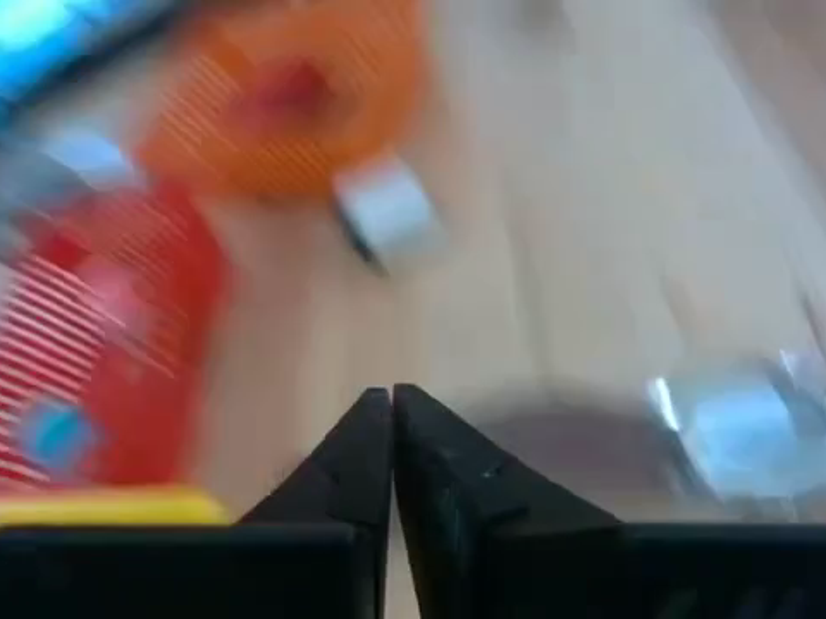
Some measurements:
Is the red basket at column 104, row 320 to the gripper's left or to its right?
left
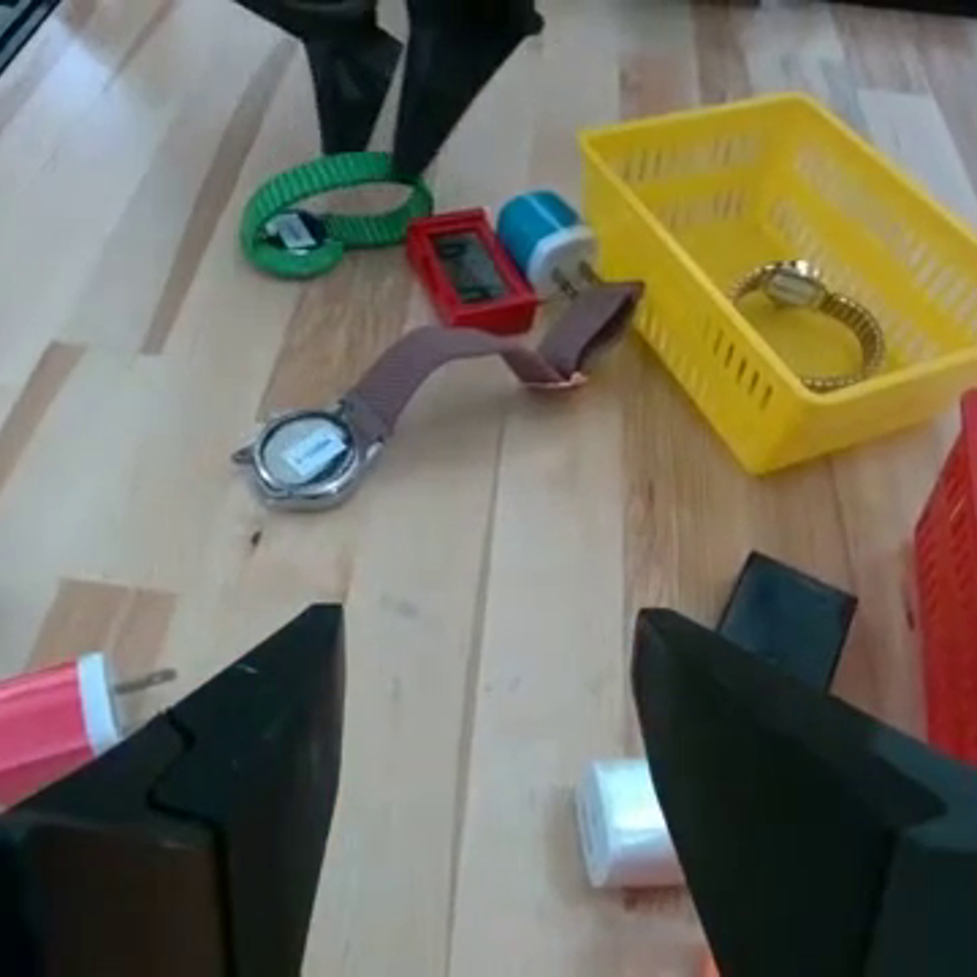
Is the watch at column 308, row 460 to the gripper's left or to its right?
left
